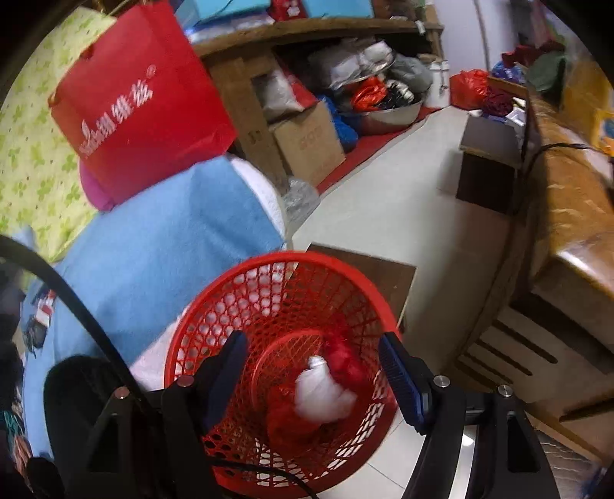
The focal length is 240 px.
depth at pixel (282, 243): 32.6 centimetres
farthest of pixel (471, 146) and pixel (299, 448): Pixel (471, 146)
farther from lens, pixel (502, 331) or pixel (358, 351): Pixel (358, 351)
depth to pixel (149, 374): 23.8 centimetres
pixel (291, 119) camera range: 67.7 centimetres
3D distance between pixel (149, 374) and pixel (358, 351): 27.2 centimetres
